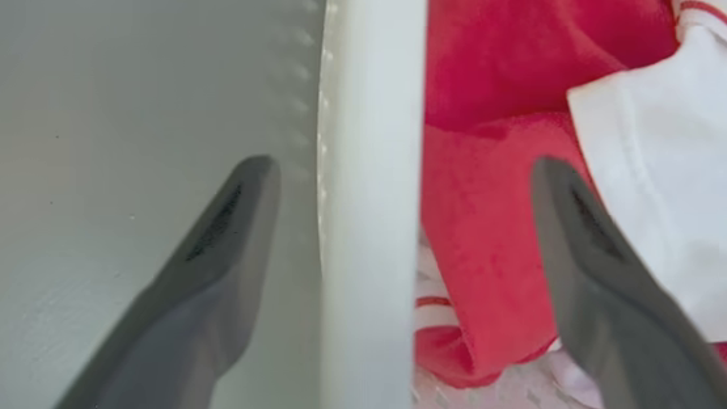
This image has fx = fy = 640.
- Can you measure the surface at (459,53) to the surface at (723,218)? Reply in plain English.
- Approximately 8.8 cm.
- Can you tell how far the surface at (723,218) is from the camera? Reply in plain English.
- Roughly 17.7 cm from the viewpoint.
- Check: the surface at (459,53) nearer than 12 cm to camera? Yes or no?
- No
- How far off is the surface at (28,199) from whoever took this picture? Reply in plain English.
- About 20.4 cm.
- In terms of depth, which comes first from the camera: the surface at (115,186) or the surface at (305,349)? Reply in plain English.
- The surface at (115,186) is closer to the camera.
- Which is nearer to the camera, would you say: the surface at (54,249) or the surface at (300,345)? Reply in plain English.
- The surface at (54,249) is the nearer one.
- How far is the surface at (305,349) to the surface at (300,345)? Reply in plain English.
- 0.3 cm or so.
